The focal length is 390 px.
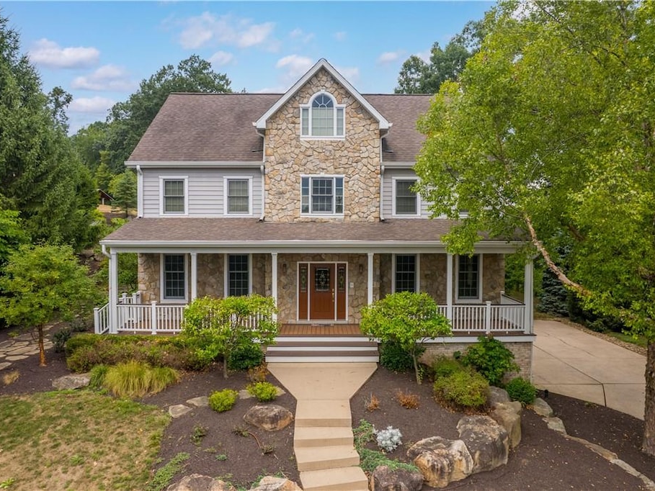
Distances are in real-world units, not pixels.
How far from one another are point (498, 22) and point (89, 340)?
1354 cm

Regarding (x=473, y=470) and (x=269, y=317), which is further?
(x=269, y=317)

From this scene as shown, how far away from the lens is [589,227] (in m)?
8.52

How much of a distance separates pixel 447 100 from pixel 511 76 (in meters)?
5.68

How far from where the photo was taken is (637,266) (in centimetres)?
706

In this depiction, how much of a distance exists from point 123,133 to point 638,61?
45162 millimetres

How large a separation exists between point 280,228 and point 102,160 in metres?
46.6

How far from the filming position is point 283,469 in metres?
6.55

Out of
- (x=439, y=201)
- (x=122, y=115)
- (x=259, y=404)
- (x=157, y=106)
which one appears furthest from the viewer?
(x=122, y=115)

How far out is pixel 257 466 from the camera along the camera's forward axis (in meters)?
6.52

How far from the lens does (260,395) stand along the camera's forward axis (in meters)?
8.21

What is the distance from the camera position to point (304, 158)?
1289 centimetres

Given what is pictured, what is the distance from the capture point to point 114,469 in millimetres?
6552

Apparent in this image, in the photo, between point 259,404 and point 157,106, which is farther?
point 157,106

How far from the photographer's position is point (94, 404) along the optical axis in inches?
330

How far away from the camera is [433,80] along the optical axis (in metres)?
37.7

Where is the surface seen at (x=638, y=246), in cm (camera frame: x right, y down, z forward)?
(558, 2, 688)

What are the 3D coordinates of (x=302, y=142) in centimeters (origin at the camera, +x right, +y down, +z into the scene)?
(-84, -342, 1287)

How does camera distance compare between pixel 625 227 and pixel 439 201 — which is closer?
pixel 625 227

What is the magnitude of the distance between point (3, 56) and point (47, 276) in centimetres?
1500

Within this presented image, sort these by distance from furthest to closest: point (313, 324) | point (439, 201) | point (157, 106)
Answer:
point (157, 106), point (313, 324), point (439, 201)

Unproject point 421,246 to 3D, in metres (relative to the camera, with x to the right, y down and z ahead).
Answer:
(2.79, 0.03, 11.41)

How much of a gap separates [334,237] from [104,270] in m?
11.0
